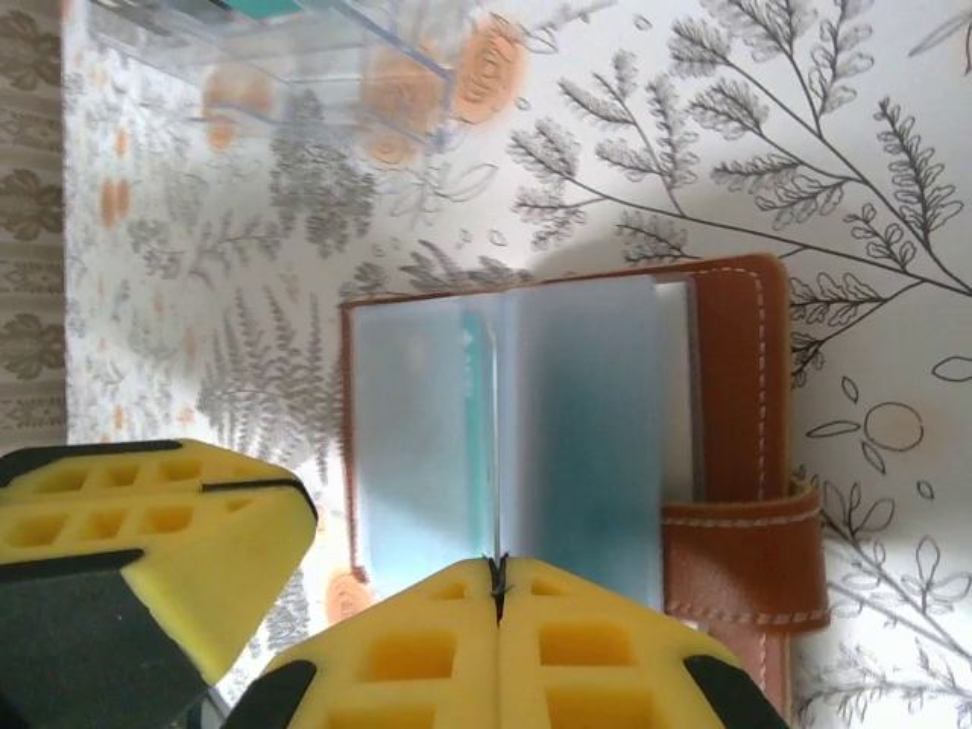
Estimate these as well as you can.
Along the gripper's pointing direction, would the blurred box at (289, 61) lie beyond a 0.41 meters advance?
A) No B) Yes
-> A
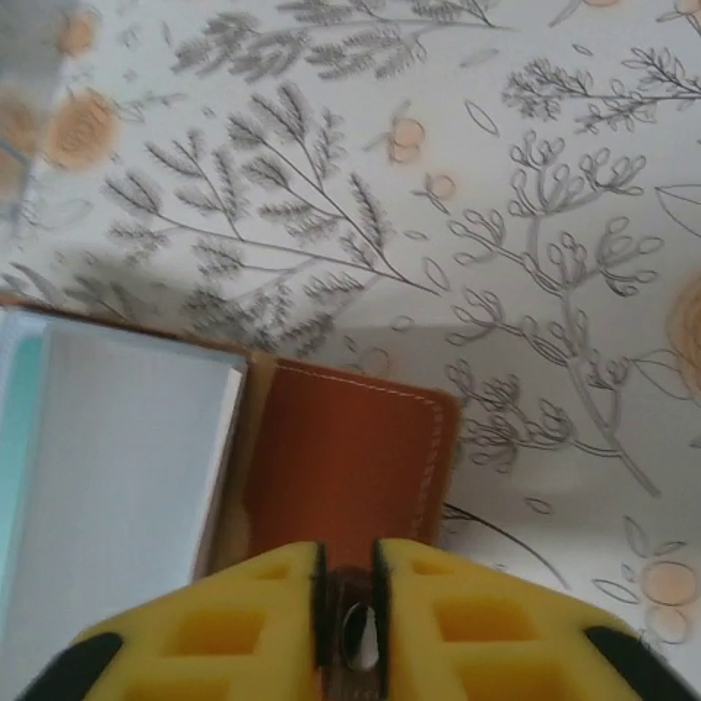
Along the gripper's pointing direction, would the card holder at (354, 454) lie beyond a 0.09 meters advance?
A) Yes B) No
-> B
